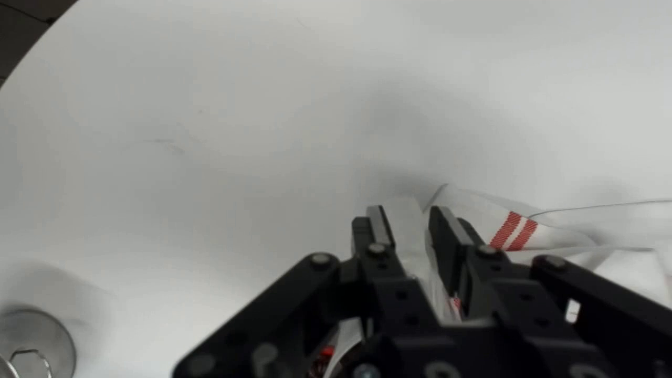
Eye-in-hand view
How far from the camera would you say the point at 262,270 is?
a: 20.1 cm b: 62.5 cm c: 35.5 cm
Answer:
c
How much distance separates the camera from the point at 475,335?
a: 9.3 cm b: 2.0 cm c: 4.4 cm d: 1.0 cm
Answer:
a
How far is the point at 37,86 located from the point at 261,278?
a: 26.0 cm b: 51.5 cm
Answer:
a
